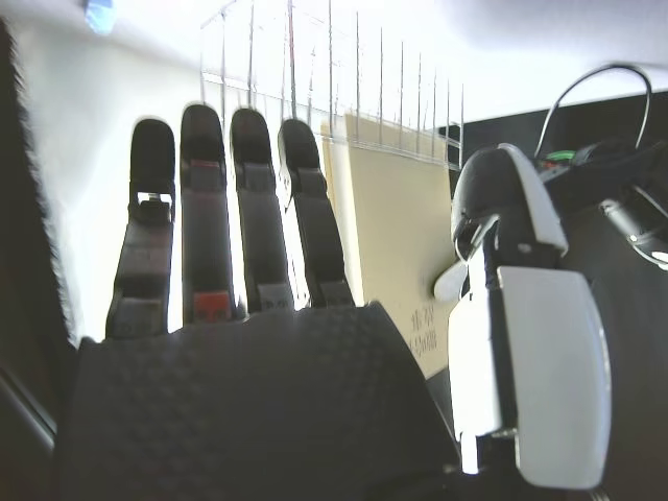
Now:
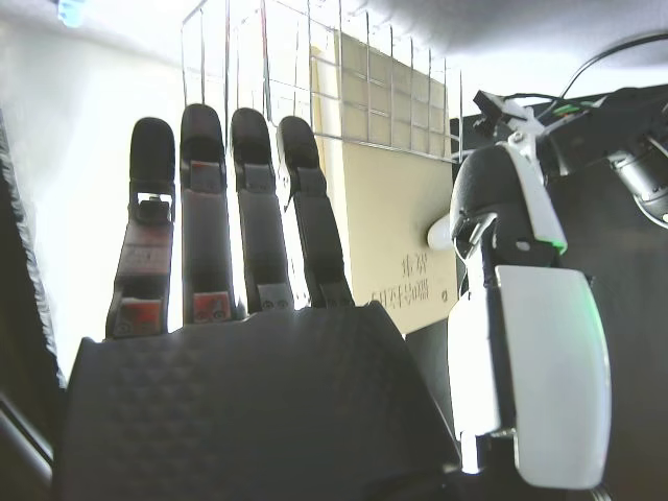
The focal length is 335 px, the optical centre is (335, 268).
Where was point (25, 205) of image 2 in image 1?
[52, 204]
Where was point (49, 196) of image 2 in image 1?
[74, 195]
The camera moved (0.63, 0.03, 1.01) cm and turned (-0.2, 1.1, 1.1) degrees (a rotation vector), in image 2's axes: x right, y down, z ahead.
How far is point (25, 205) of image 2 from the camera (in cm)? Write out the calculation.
Same point in image 1: (52, 204)
Lens distortion: too large to triangulate
Estimated depth ≈ 29.5 cm
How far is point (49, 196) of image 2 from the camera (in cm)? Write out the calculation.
Same point in image 1: (74, 195)
Lens distortion: too large to triangulate
Estimated depth ≈ 30.6 cm
